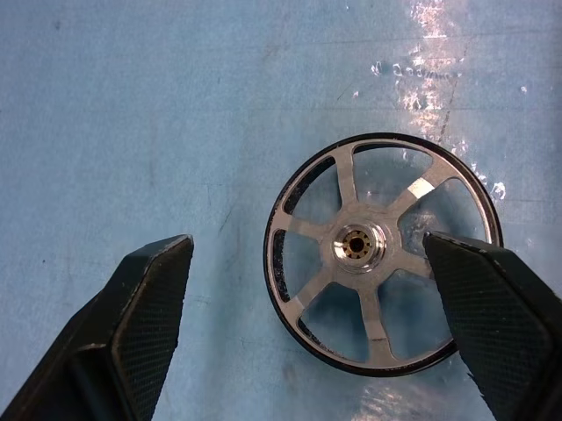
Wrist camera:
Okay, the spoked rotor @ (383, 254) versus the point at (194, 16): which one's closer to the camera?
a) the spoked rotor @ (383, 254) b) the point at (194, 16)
a)

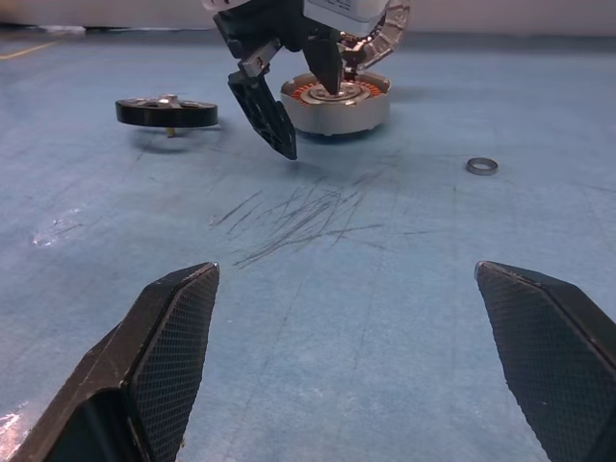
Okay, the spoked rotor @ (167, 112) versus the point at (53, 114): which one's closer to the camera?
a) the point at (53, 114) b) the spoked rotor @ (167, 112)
b)

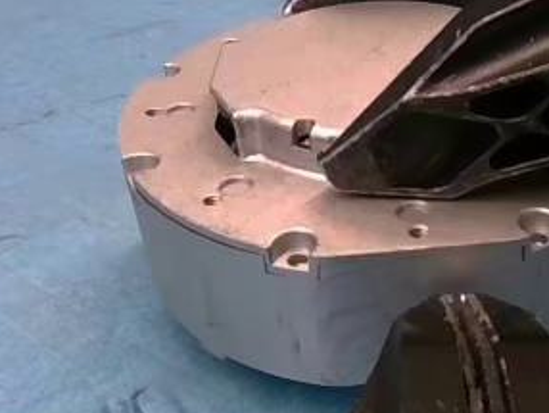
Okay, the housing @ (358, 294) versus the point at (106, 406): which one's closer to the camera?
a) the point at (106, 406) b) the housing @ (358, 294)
b)

